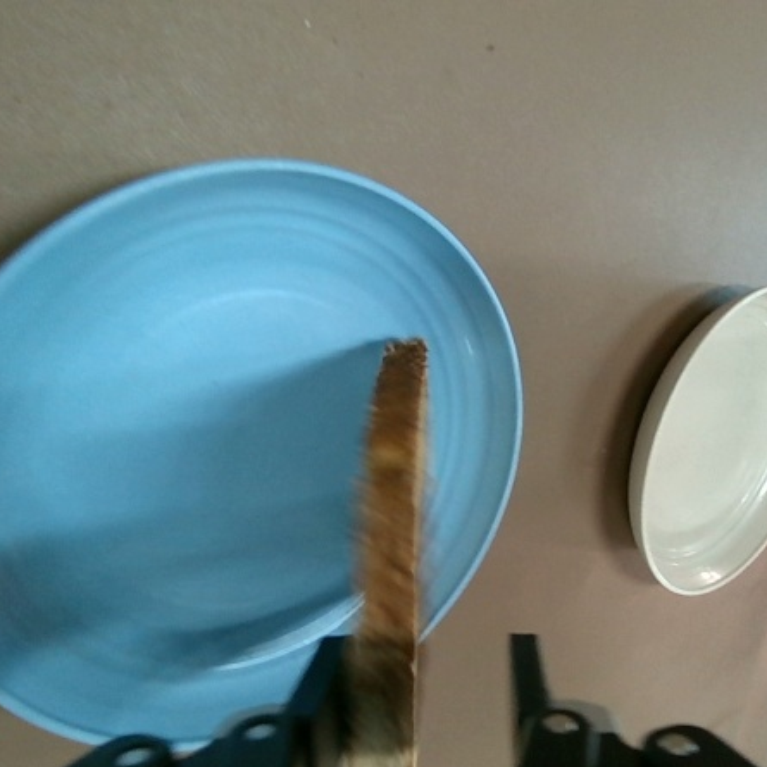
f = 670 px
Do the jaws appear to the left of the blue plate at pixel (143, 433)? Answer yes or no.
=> no
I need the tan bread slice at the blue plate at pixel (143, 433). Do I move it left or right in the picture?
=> left
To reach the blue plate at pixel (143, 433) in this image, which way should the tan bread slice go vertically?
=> up
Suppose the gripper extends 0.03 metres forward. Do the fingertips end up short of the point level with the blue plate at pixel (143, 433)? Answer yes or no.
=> yes
